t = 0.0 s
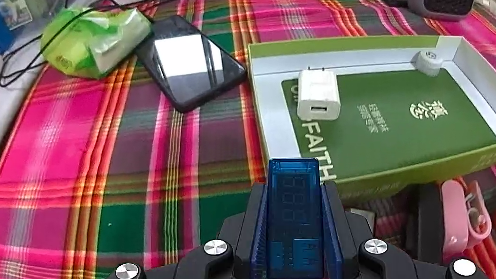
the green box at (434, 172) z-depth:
173 mm
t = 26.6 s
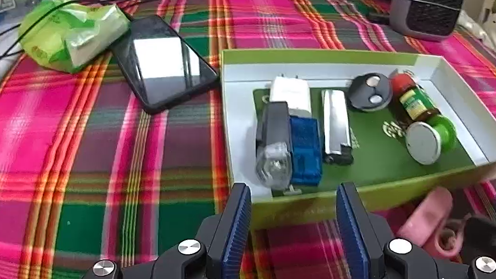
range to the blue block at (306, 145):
201 mm
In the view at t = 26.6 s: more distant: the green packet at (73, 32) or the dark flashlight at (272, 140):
the green packet
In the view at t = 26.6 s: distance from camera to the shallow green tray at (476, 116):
250 mm
